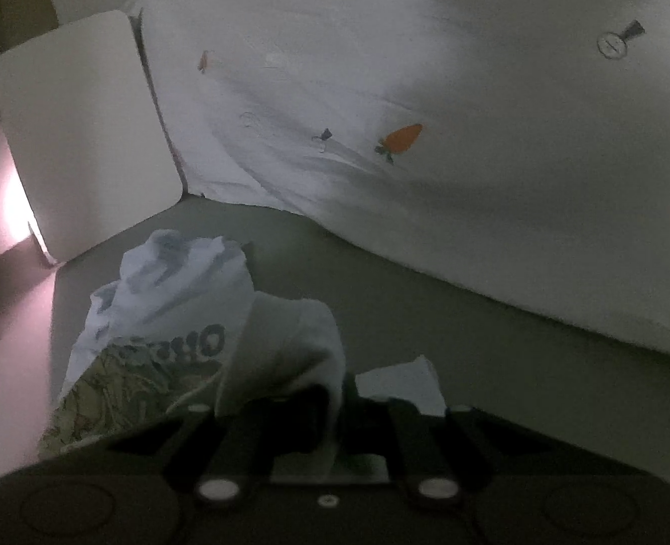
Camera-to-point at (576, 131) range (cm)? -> 30.9
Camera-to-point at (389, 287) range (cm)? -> 46.9
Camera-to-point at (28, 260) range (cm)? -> 73.6
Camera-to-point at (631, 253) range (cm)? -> 30.9
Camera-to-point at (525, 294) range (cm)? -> 39.0
